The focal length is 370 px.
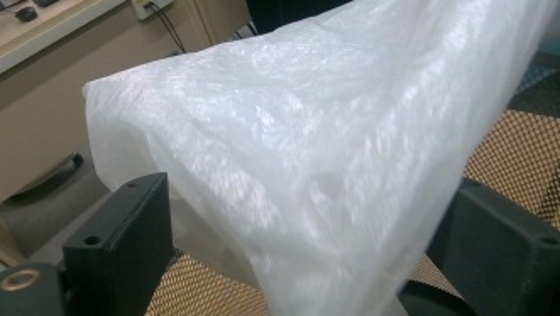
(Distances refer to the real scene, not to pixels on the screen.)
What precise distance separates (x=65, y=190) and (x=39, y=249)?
0.337 m

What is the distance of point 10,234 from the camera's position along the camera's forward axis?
1.525m

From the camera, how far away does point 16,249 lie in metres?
1.400

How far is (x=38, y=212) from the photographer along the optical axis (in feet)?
5.301

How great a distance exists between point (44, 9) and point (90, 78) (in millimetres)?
280

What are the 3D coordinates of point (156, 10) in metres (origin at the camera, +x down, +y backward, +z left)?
(-0.557, -1.388, 0.470)

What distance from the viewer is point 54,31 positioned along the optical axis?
114.4 centimetres

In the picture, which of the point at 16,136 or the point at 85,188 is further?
the point at 85,188

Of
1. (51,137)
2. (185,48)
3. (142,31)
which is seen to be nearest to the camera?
(51,137)

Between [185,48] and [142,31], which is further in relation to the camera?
[185,48]

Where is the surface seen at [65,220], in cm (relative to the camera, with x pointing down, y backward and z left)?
(27.1, -152.6, 93.2)

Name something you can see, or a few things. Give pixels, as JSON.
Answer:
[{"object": "mesh", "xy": [205, 308]}, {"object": "bag", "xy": [323, 141]}]

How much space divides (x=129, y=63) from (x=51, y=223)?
31.01 inches

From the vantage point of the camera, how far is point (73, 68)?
1.246m

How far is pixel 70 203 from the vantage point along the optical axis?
1601mm

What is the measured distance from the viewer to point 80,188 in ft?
5.463

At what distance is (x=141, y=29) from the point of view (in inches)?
54.45

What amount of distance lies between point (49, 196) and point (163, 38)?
94.1 centimetres
